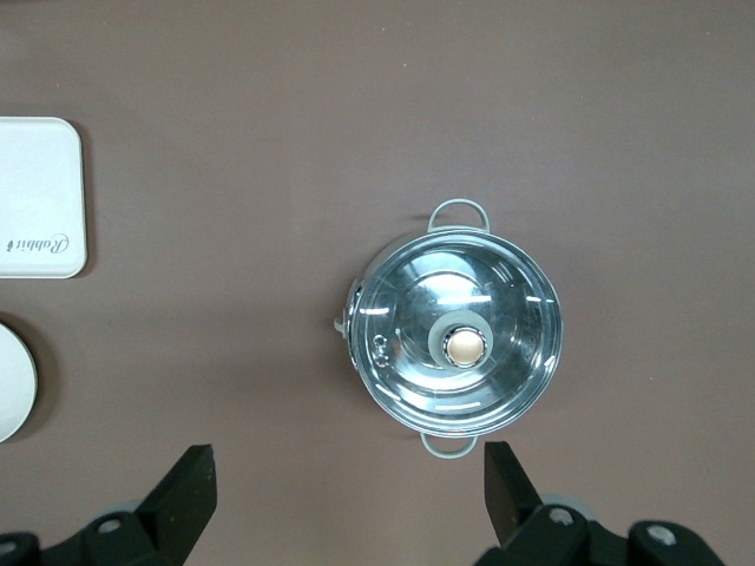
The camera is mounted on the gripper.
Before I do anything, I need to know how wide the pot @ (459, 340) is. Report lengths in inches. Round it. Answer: 10 inches
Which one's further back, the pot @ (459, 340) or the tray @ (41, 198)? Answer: The tray
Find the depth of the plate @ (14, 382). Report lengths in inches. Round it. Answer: 25 inches
